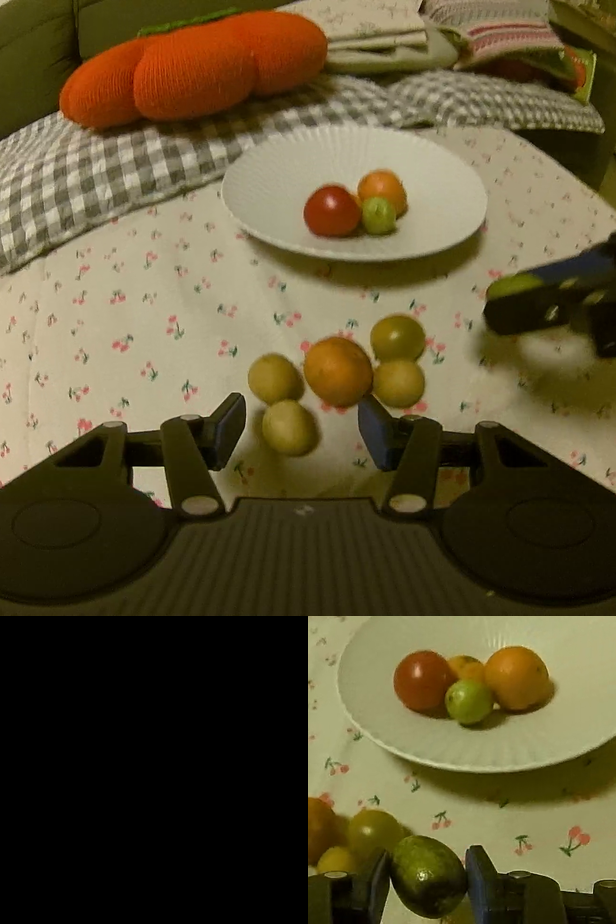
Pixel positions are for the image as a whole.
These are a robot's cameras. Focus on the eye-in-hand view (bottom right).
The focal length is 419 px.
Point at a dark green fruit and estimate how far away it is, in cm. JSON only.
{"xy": [427, 876], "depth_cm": 12.3}
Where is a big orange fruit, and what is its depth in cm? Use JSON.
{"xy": [515, 677], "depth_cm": 25.0}
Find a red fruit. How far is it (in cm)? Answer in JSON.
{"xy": [423, 680], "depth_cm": 25.0}
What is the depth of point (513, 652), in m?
0.253
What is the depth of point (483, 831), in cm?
22.6
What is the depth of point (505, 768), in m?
0.200
